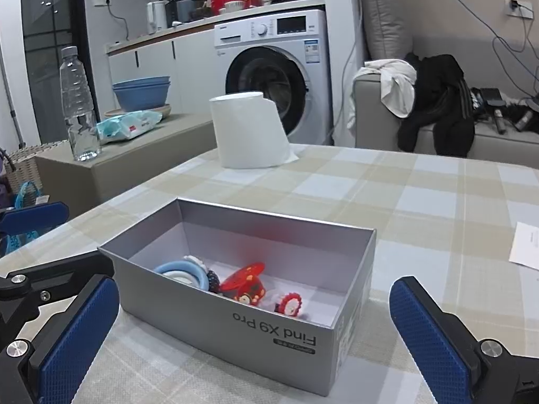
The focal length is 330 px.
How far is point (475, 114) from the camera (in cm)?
104.3
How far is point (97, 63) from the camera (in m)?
2.193
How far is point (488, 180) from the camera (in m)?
0.397
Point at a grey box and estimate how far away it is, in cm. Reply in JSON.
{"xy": [324, 260], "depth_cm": 24.0}
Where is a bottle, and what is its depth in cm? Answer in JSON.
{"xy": [78, 108], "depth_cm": 53.5}
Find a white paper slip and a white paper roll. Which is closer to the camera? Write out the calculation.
White paper slip: at (531, 242), depth ≈ 25.0 cm
White paper roll: at (251, 135), depth ≈ 53.7 cm
Comparison: 25.0 < 53.7
Closer to the camera: white paper slip
